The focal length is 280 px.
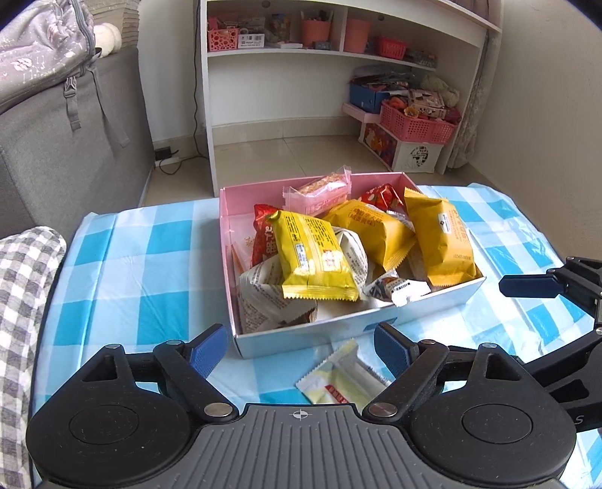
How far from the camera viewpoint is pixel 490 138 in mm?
891

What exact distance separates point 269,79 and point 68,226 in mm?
991

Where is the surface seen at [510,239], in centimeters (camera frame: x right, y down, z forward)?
(34.2, -3.4, 36.9)

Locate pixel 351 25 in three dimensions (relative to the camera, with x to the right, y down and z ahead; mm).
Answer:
(180, -860, 750)

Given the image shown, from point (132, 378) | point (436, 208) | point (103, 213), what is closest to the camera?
point (132, 378)

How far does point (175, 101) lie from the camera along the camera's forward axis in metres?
0.891

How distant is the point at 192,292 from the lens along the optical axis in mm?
269

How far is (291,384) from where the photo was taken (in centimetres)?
22.2

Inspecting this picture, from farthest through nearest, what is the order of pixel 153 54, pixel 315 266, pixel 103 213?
pixel 153 54 > pixel 103 213 > pixel 315 266

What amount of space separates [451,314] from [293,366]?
0.580 ft

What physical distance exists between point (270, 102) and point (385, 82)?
1.649 ft

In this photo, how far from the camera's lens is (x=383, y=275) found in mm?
259

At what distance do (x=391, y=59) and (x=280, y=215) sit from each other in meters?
1.066

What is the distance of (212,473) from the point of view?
1.45 inches

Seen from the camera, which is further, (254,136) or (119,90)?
(254,136)

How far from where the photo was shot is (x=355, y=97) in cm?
110.3

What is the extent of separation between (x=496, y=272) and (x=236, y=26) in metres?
0.997

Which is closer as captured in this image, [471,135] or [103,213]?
[103,213]

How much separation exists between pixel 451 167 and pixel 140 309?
126.7 cm

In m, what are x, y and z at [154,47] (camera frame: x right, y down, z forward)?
(-0.537, -0.775, 0.696)

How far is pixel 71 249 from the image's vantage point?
0.942 ft

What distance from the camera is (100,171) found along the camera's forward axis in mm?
472

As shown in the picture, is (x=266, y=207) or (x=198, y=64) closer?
(x=266, y=207)
